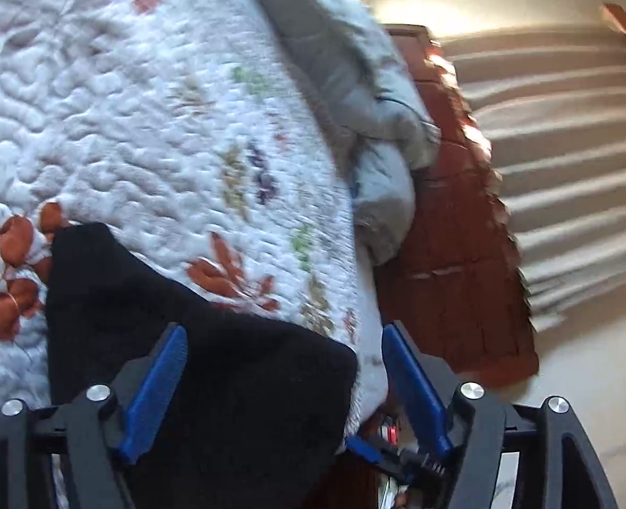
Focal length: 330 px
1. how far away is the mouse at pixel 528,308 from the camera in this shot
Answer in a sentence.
I don't see a mouse.
2. What depth would a depth sensor at the camera report for the grey duvet? Answer in a sentence.
Measured from the camera, the grey duvet is 701 millimeters away.
